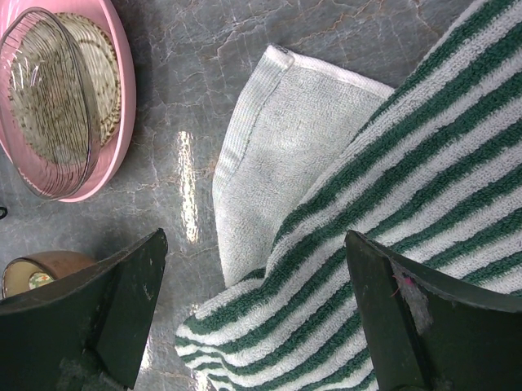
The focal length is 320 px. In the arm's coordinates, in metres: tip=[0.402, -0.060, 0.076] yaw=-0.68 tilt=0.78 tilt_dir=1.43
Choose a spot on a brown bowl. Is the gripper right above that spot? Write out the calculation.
Brown bowl: pixel (26, 273)
Spot straight below the gripper: (279, 224)
Offset right in the picture ~ -0.250 m
Offset up in the picture ~ -0.079 m
Picture right, in the arm's axes = (cos(yaw), sin(yaw)) = (cos(-0.68), sin(-0.68)) = (0.778, -0.629)
Picture up, in the arm's axes = (-sin(yaw), cos(yaw)) = (0.629, 0.778)
Move = offset right * picture right + offset up * picture up = -0.250 * (0.778, -0.629) + (-0.079) * (0.629, 0.778) = (-0.244, 0.096) m
New position = tip + move = (0.402, -0.060) + (-0.244, 0.096) = (0.158, 0.036) m
Distance to move = sqrt((-0.244)**2 + 0.096**2) = 0.262 m
Lined up (within 0.02 m)? 0.262 >= 0.02, so no
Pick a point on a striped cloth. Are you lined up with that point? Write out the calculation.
Striped cloth: pixel (426, 179)
Spot straight below the gripper: (279, 224)
Offset right in the picture ~ 0.070 m
Offset up in the picture ~ 0.027 m
Picture right, in the arm's axes = (cos(yaw), sin(yaw)) = (cos(-0.68), sin(-0.68)) = (0.778, -0.629)
Picture up, in the arm's axes = (-sin(yaw), cos(yaw)) = (0.629, 0.778)
Move = offset right * picture right + offset up * picture up = 0.070 * (0.778, -0.629) + 0.027 * (0.629, 0.778) = (0.071, -0.023) m
New position = tip + move = (0.402, -0.060) + (0.071, -0.023) = (0.473, -0.083) m
Distance to move = sqrt(0.071**2 + (-0.023)**2) = 0.075 m
Lined up (within 0.02 m)? 0.075 >= 0.02, so no
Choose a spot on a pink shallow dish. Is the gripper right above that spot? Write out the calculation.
Pink shallow dish: pixel (118, 146)
Spot straight below the gripper: (279, 224)
Offset right in the picture ~ -0.130 m
Offset up in the picture ~ 0.039 m
Picture right, in the arm's axes = (cos(yaw), sin(yaw)) = (cos(-0.68), sin(-0.68)) = (0.778, -0.629)
Picture up, in the arm's axes = (-sin(yaw), cos(yaw)) = (0.629, 0.778)
Move = offset right * picture right + offset up * picture up = -0.130 * (0.778, -0.629) + 0.039 * (0.629, 0.778) = (-0.077, 0.112) m
New position = tip + move = (0.402, -0.060) + (-0.077, 0.112) = (0.325, 0.052) m
Distance to move = sqrt((-0.077)**2 + 0.112**2) = 0.136 m
Lined up (within 0.02 m)? 0.136 >= 0.02, so no
